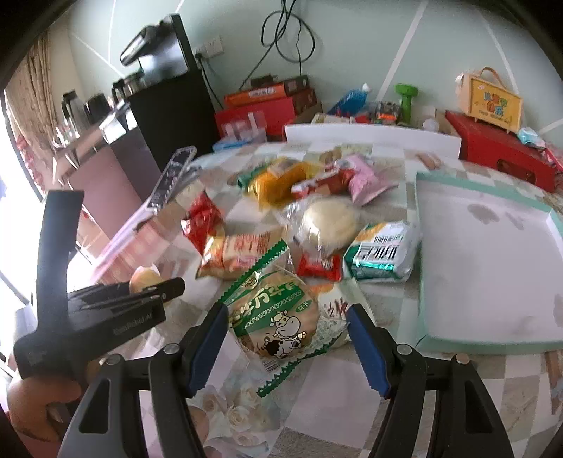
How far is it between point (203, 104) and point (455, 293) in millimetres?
820

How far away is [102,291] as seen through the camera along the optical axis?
15.0cm

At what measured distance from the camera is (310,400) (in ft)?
0.44

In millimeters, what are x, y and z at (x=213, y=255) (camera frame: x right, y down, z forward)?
(-71, 7, 208)

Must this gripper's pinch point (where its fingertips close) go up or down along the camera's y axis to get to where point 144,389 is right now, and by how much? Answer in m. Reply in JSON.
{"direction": "down", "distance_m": 0.017}

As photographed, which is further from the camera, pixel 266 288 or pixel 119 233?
pixel 119 233

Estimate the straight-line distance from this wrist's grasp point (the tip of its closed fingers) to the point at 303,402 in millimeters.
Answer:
80

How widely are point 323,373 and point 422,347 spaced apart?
0.265ft

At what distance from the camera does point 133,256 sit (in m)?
0.26

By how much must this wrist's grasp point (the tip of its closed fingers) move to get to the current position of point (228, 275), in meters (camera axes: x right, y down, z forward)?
(-0.060, -0.009, 0.088)

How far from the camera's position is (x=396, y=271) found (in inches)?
5.70

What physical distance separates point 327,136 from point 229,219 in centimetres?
29.8

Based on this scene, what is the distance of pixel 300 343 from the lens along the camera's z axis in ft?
0.33

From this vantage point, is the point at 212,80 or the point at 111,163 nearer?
the point at 111,163

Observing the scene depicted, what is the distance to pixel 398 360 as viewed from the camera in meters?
0.07

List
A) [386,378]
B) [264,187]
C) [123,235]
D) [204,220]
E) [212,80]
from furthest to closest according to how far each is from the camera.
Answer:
[212,80] → [123,235] → [264,187] → [204,220] → [386,378]

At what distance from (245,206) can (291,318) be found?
9.48 inches

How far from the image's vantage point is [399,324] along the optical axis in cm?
15.7

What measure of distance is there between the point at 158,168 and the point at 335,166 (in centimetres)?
53.4

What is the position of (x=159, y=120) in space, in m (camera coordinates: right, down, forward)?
(-0.372, -0.379, 0.481)

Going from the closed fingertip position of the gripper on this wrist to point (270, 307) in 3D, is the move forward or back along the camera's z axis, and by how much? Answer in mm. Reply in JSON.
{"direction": "back", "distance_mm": 20}

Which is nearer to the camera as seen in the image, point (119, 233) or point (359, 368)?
point (359, 368)

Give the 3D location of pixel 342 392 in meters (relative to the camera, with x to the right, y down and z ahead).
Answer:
(0.043, 0.108, 0.132)

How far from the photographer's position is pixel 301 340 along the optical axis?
102 mm

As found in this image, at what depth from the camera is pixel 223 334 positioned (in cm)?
10.4

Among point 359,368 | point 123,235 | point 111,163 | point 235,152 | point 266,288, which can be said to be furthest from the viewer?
point 111,163

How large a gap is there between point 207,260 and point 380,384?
0.19m
